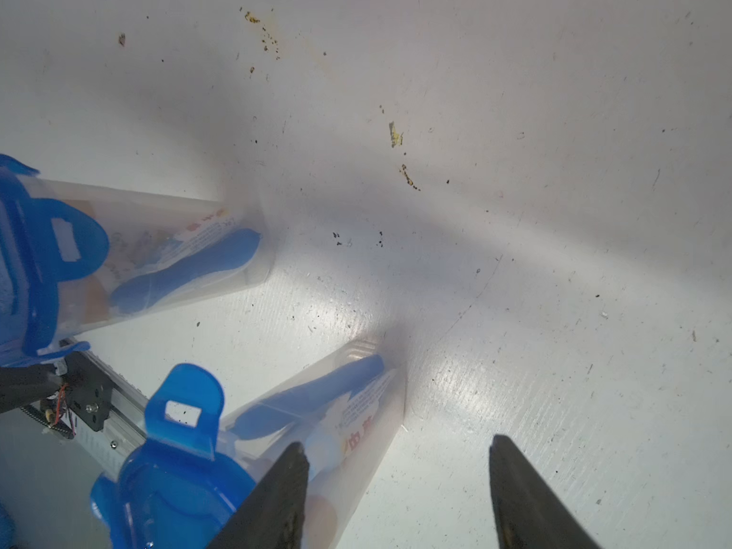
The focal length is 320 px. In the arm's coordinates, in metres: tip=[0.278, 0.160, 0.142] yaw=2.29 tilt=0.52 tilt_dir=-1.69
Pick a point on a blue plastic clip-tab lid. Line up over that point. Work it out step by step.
Blue plastic clip-tab lid: at (172, 500)
Going straight down, the gripper lands at: (450, 343)
Offset right in the picture ≈ -0.080 m
Offset up in the picture ≈ -0.029 m
Picture right, in the arm's axes = (cos(yaw), sin(yaw)) = (cos(2.29), sin(2.29)) = (-0.659, 0.752)
Picture up, in the arm's axes = (-sin(yaw), cos(yaw)) = (-0.752, -0.659)
Move = offset right * picture right + offset up * picture up = -0.080 * (-0.659, 0.752) + (-0.029) * (-0.752, -0.659) = (0.075, -0.041) m
New position = tip + move = (0.278, 0.160) + (0.075, -0.041) = (0.353, 0.119) m
Distance to move = sqrt(0.075^2 + (-0.041)^2) = 0.085 m
Lined up to begin with (within 0.02 m)? 0.085 >= 0.02, so no
